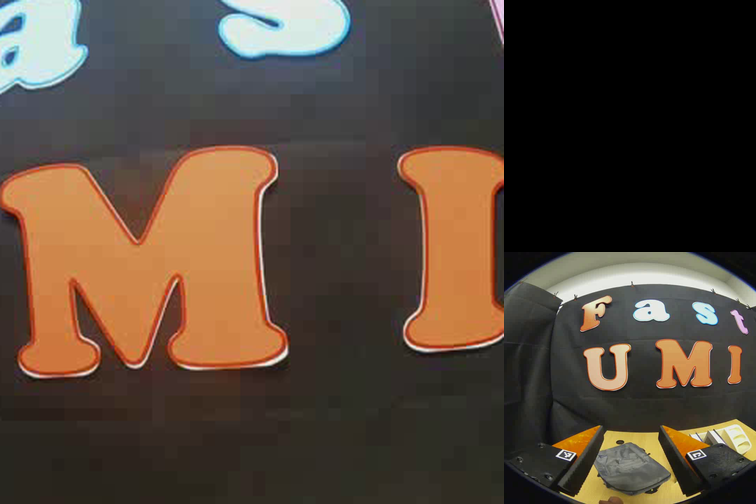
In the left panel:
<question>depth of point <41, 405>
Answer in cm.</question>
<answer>61.6 cm.</answer>
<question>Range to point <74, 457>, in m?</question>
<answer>0.626 m.</answer>
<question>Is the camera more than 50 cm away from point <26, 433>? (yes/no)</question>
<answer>Yes.</answer>
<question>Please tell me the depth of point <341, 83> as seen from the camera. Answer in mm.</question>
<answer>608 mm.</answer>
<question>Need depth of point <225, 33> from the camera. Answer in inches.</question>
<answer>23.9 in.</answer>
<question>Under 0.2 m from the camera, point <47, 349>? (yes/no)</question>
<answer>No.</answer>
